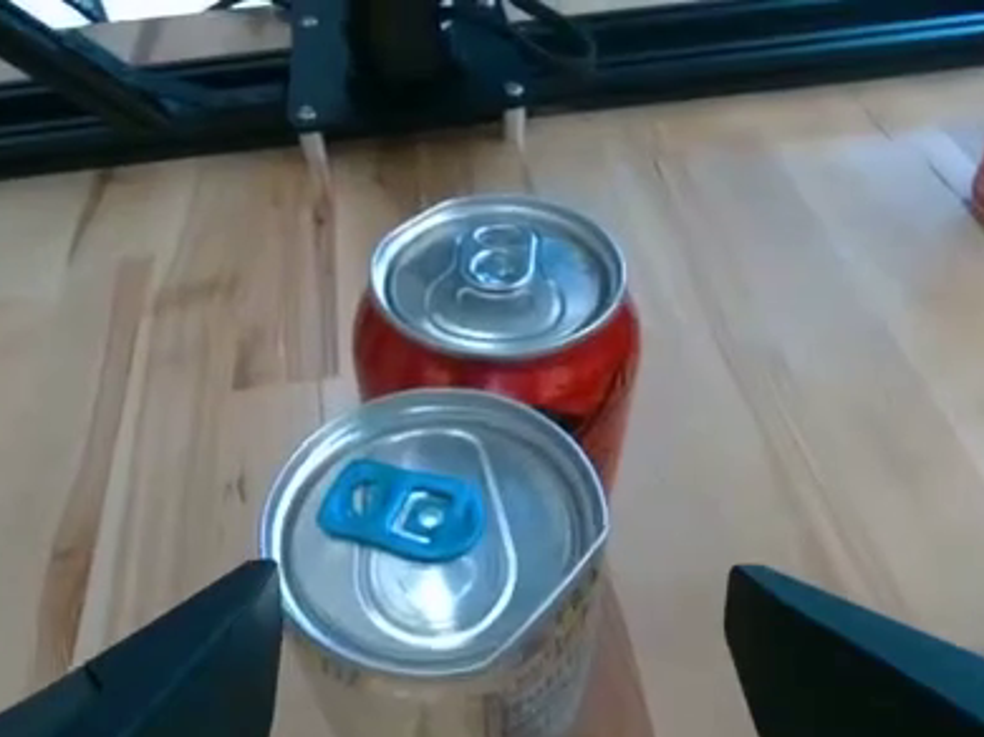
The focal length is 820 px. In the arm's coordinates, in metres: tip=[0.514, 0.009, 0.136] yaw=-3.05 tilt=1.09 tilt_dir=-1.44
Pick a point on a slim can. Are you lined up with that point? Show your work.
Slim can: at (432, 581)
Going straight down, the gripper lands at: (524, 650)
Error right in the image ≈ -0.013 m
Error up in the image ≈ 0.009 m
Image right, in the arm's axes = (cos(yaw), sin(yaw)) = (cos(-3.05), sin(-3.05)) = (-0.996, -0.091)
Image up, in the arm's axes = (-sin(yaw), cos(yaw)) = (0.091, -0.996)
Move = error right * image right + error up * image up = -0.013 * (-0.996, -0.091) + 0.009 * (0.091, -0.996) = (0.014, -0.008) m
New position = tip + move = (0.514, 0.009) + (0.014, -0.008) = (0.528, 0.001) m
Distance to move = sqrt(0.014^2 + (-0.008)^2) = 0.016 m
Lined up (within 0.02 m)? 0.016 < 0.02, so yes
